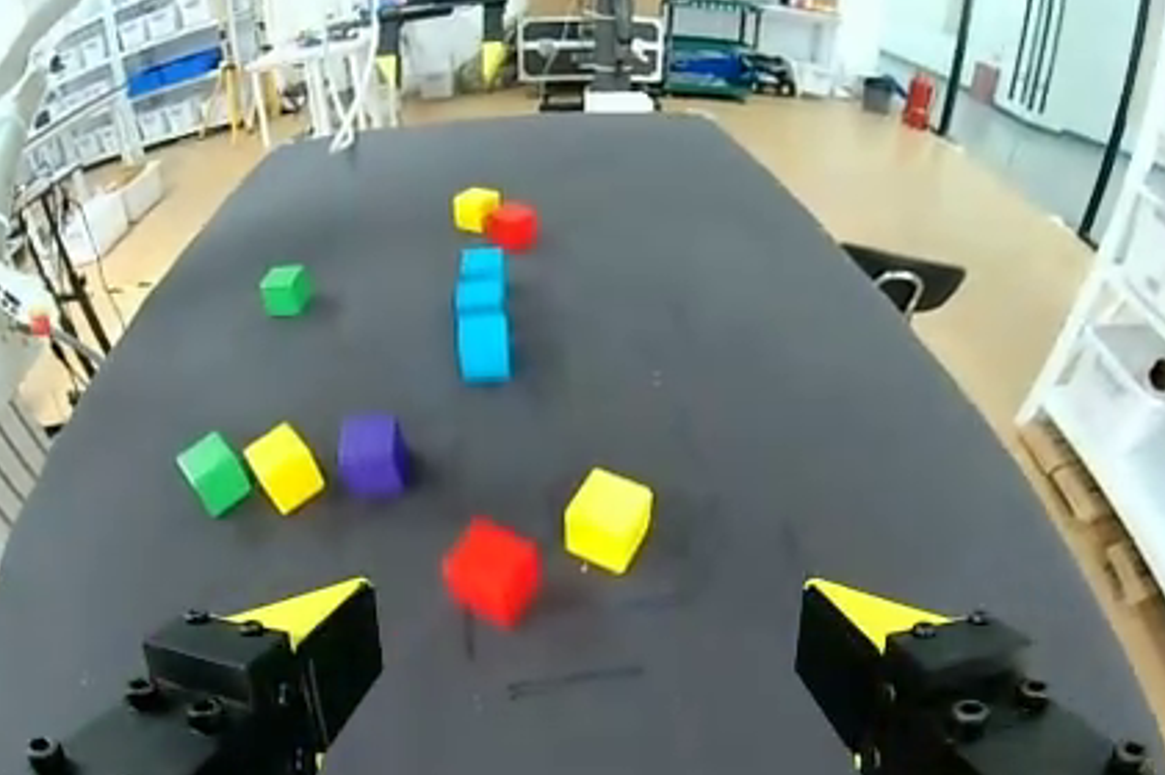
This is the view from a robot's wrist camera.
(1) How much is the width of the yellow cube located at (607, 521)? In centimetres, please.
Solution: Something like 3.6 centimetres.
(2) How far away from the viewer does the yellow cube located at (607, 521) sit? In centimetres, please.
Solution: 25.2 centimetres from the camera.
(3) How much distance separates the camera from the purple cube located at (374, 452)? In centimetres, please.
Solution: It's about 27.6 centimetres away.
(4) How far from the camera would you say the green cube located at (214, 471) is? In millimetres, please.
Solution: Somewhere near 261 millimetres.
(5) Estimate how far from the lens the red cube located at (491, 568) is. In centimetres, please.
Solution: The red cube located at (491, 568) sits about 23.2 centimetres away.
